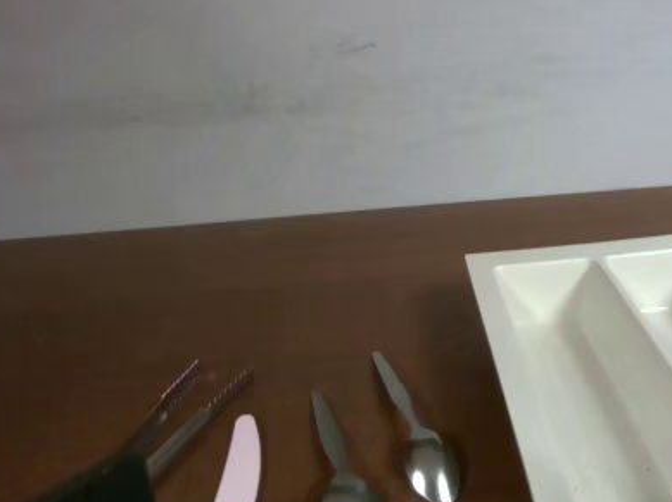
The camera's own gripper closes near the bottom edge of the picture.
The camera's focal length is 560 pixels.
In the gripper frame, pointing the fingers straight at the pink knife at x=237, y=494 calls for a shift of 10 cm to the left and 16 cm down.
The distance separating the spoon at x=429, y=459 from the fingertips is 21 cm.
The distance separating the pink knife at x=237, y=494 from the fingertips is 24 cm.
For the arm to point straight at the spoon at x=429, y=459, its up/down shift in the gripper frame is 14 cm down.
